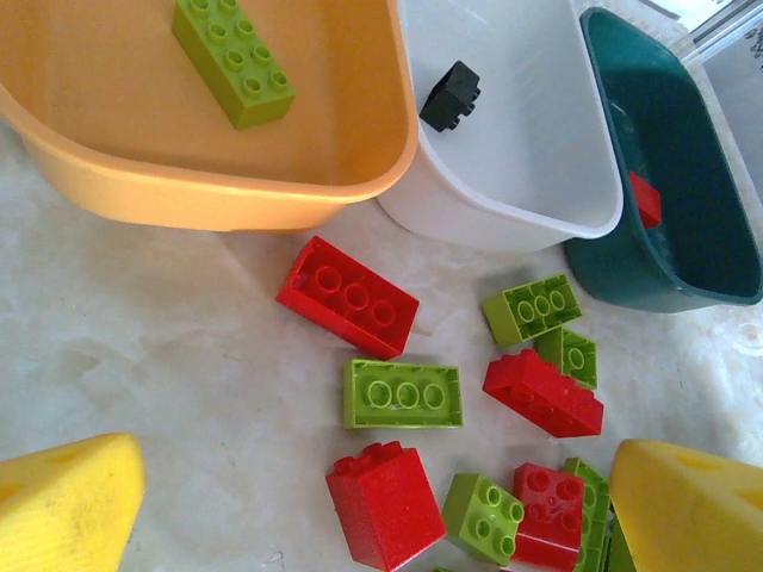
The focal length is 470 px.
With y measured downward from the top of the image, whose center has the lower y number, the green lego at pixel [240, 70] or the lime brick at pixel [483, 515]? Answer in JSON.
Answer: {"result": "the green lego"}
To crop away whatever lies beyond the red lego at pixel [390, 518], on the side opposite the green lego at pixel [240, 70], which edge of the image would you trim, right or left? Answer in JSON.
Answer: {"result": "right"}
If every pixel's x is replaced by image width minus x, does the green lego at pixel [240, 70] then sit to the right or left of the red lego at pixel [390, 518]? Answer in JSON.
Answer: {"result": "right"}
If the robot collected items in top-down order as shown in the photo, which of the red lego at pixel [390, 518] or the small black lego at pixel [451, 98] would be collected later? Answer in JSON.
Answer: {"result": "the red lego"}
